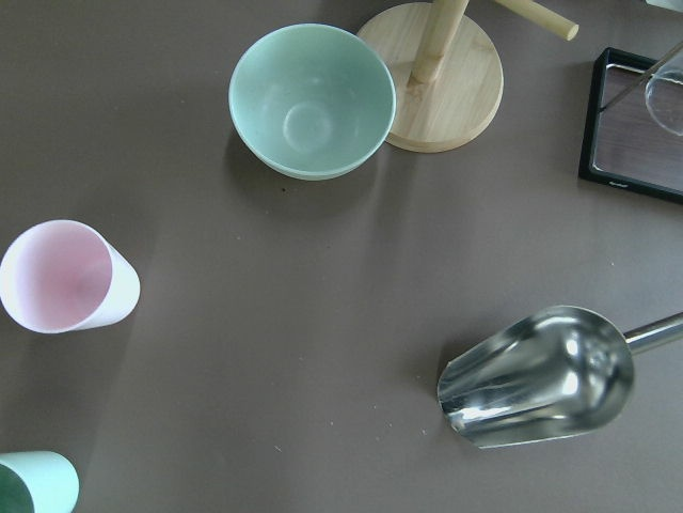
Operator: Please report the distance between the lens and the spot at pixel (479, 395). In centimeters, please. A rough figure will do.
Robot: 39
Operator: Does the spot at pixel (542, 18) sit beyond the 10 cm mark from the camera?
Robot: yep
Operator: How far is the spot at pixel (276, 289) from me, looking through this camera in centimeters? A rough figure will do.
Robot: 42
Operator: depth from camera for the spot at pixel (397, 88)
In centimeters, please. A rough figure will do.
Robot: 45
